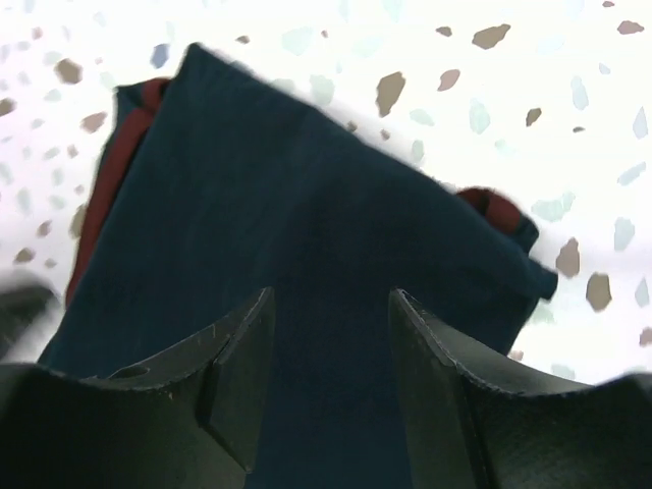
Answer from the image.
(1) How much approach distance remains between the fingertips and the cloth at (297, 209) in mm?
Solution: 79 millimetres
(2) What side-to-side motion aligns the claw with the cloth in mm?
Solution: 19 millimetres to the left
